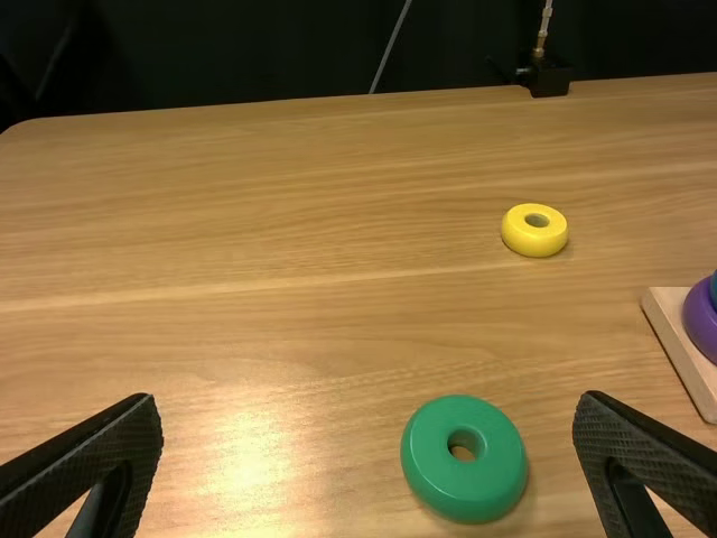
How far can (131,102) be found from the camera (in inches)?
24.27

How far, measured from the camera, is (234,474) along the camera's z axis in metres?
0.212

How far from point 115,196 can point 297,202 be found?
0.583 feet

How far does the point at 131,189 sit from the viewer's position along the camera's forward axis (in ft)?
1.381

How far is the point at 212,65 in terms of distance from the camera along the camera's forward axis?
0.597 metres

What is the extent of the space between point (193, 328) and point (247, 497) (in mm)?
119

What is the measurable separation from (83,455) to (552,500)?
7.89 inches

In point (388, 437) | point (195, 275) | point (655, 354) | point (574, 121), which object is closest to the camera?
point (388, 437)

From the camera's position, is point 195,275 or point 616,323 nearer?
point 616,323

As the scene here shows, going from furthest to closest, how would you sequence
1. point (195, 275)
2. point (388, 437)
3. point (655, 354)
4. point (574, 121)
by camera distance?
point (574, 121) → point (195, 275) → point (655, 354) → point (388, 437)

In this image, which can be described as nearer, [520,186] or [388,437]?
[388,437]

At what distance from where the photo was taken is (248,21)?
22.46 inches

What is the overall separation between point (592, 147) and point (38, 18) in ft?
2.221

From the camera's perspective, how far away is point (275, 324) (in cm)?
28.4

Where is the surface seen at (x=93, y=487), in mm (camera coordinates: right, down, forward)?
(-38, 31, 62)

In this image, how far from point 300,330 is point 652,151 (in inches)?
15.59

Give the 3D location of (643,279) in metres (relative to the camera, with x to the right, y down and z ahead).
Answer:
(0.195, 0.009, 0.301)

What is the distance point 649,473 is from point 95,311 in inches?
12.87

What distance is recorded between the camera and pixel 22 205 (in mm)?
408

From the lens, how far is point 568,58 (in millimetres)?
663

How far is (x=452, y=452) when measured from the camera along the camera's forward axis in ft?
0.677

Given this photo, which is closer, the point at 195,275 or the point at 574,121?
the point at 195,275

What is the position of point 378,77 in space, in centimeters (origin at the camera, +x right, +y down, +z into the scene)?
(2.2, -26.8, 62.1)
